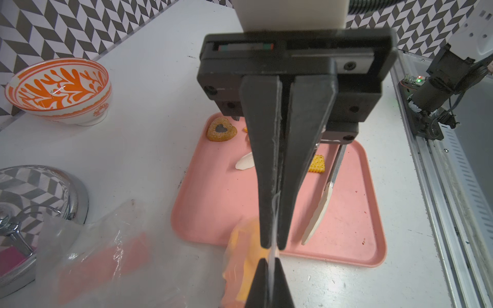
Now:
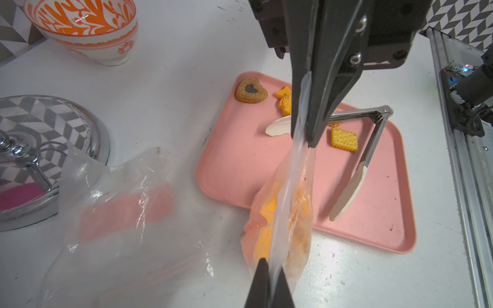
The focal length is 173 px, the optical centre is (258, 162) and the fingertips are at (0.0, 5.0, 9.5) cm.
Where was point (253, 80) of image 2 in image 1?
[222, 120]
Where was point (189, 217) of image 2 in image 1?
[166, 262]
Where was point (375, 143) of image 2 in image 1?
[338, 163]
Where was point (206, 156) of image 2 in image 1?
[180, 199]
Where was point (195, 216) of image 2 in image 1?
[171, 260]
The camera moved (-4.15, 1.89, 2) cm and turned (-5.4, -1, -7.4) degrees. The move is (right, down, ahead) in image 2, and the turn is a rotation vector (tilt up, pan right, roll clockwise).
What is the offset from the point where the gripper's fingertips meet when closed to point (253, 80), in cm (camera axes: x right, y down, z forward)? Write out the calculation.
Same point in image 1: (222, 120)
Lens distortion: small
Corrected for the turn = (222, 120) rotated by (5.4, 1, 7.4) degrees = (231, 98)
Parallax in x = 231 − 253 = -22 px
Pixels from centre = 231 − 258 = -27 px
Depth = (focal length × move right − pixels from centre × move ahead) / parallax = (173 × (-4.15) − (-27) × 2) / (-22) = (-717.95 − (-54)) / (-22) = -663.95 / (-22) = 30.2 cm
Right of the camera ≈ -0.9 cm
Down from the camera ≈ -13.5 cm
Offset = (right, down, depth) − fingertips = (-0.9, -13.5, 30.2) − (0.0, 5.0, 9.5) = (-0.9, -18.5, 20.7) cm
Would closing now pinch that exact spot? no
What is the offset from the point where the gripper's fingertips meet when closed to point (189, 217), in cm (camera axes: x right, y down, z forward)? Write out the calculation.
Same point in image 1: (166, 262)
Lens distortion: small
Corrected for the turn = (166, 262) rotated by (5.4, 1, 7.4) degrees = (163, 229)
Parallax in x = 163 − 189 = -26 px
Pixels from centre = 163 − 258 = -95 px
Depth = (focal length × move right − pixels from centre × move ahead) / parallax = (173 × (-4.15) − (-95) × 2) / (-26) = (-717.95 − (-190)) / (-26) = -527.95 / (-26) = 20.3 cm
Right of the camera ≈ -8.2 cm
Down from the camera ≈ 6.1 cm
Offset = (right, down, depth) − fingertips = (-8.2, 6.1, 20.3) − (0.0, 5.0, 9.5) = (-8.2, 1.1, 10.8) cm
Would closing now pinch that exact spot? no
